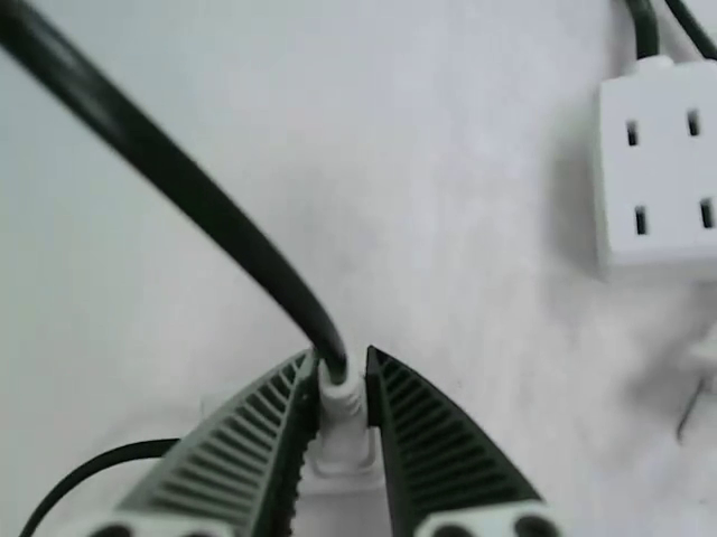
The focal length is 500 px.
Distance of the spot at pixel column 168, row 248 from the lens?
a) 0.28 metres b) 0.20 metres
b) 0.20 metres
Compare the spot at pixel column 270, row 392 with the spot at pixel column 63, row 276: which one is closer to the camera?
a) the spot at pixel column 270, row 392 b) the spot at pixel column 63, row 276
a) the spot at pixel column 270, row 392
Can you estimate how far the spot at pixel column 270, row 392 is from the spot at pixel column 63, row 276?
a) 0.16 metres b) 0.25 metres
a) 0.16 metres
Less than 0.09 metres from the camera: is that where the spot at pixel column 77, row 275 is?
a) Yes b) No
b) No
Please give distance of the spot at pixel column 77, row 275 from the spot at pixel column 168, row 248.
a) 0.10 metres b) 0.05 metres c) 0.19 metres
b) 0.05 metres
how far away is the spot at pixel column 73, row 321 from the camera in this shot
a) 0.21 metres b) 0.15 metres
a) 0.21 metres
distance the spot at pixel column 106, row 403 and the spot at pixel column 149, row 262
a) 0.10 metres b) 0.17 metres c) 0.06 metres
c) 0.06 metres
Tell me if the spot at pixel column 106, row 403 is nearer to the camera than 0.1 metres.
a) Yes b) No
b) No
